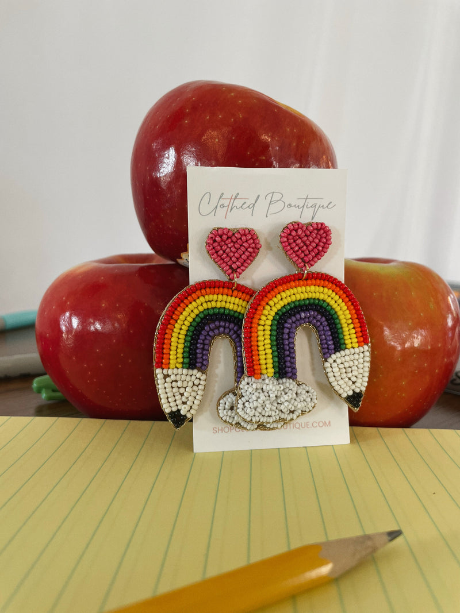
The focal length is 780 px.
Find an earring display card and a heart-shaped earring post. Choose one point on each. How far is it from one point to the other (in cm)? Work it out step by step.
Earring display card: pixel (270, 262), depth ≈ 25.7 cm
Heart-shaped earring post: pixel (232, 249), depth ≈ 24.8 cm
Difference across the image ≈ 1.3 cm
Depth difference = 25.7 - 24.8 = 0.9 cm
Distance = √(difference across the image² + depth difference²) = √(1.3² + 0.9²) = 1.6 cm
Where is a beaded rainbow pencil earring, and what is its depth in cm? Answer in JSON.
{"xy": [282, 326], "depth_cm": 25.0}
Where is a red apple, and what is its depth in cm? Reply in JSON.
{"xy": [211, 143], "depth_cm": 26.3}
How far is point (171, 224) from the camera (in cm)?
27.5
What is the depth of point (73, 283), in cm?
27.8
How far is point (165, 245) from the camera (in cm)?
28.2
